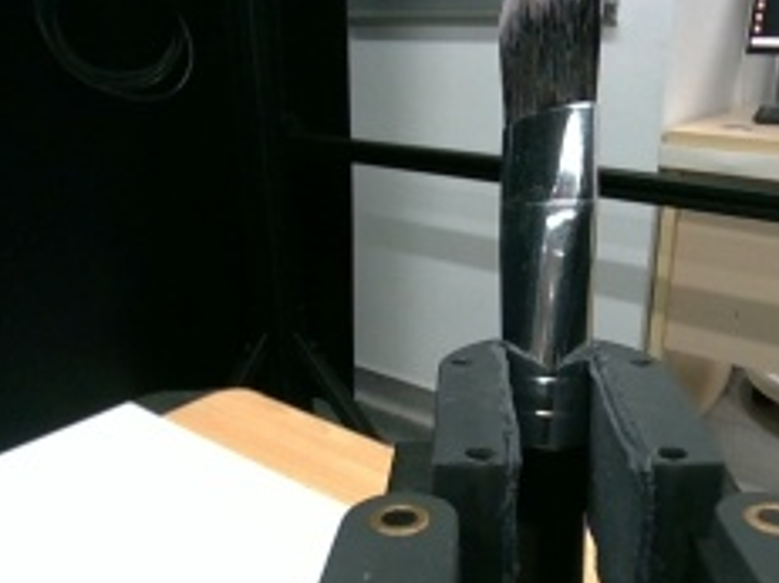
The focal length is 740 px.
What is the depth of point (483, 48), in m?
1.41
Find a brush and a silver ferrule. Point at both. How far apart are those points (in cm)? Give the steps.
Brush: pixel (547, 217), depth: about 8.2 cm
Silver ferrule: pixel (547, 170), depth: about 8.2 cm
Offset across the image: about 0.5 cm
Depth offset = 8.2 - 8.2 = 0.0 cm
Total distance = sqrt(offset across the image^2 + depth offset^2) = sqrt(0.5^2 + 0.0^2) = 0.5 cm
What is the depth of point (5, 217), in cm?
124.7
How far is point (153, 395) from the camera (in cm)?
154.4
